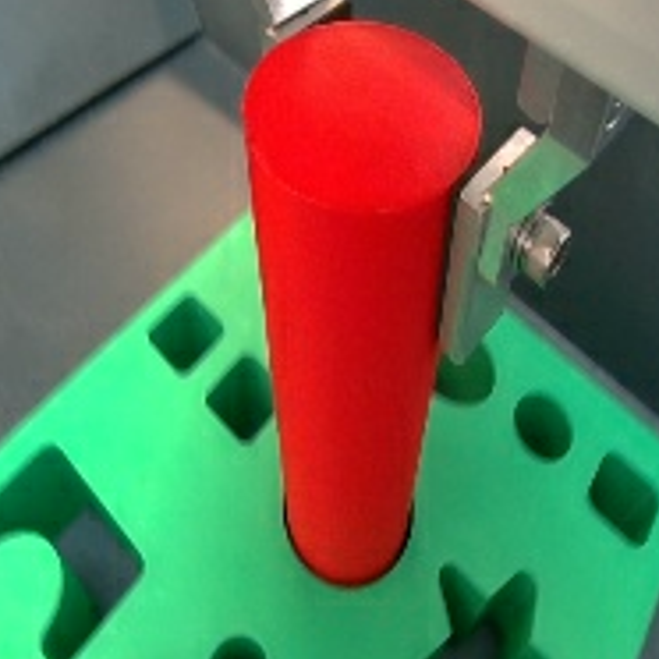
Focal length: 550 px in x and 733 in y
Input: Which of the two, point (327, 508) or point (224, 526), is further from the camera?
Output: point (224, 526)
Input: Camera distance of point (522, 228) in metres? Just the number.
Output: 0.108
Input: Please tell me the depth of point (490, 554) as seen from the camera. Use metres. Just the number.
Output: 0.212
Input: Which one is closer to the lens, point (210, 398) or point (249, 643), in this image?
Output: point (249, 643)
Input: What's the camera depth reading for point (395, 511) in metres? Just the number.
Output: 0.181
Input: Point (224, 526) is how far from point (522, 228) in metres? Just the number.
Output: 0.151
